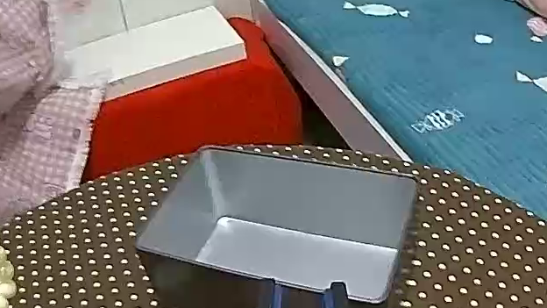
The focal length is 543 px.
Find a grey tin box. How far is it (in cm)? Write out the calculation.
Location: (274, 226)
Edge pixels: (142, 229), (397, 265)
Apparent size = sqrt((397 - 142)^2 + (265 - 229)^2) = 258 px
Physical size: about 16.2 cm
Depth = focal length * physical size / apparent size = 543 * 16.2 / 258 = 34.1 cm
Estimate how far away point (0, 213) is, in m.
0.890
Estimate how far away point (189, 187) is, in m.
0.341
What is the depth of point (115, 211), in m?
0.415
